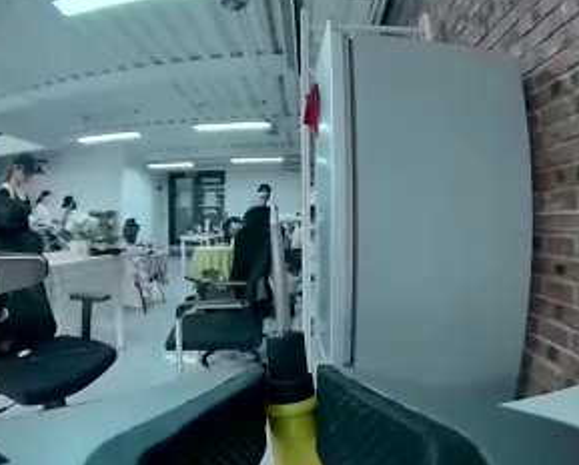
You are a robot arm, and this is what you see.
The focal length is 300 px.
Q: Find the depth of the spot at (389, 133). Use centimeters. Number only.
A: 66.3
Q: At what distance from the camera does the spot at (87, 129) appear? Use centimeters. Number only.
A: 378.5
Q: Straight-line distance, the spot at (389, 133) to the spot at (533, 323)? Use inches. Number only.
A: 27.3
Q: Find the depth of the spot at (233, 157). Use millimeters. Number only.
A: 3911
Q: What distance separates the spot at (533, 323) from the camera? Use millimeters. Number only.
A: 723
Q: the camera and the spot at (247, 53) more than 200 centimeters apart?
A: Yes.
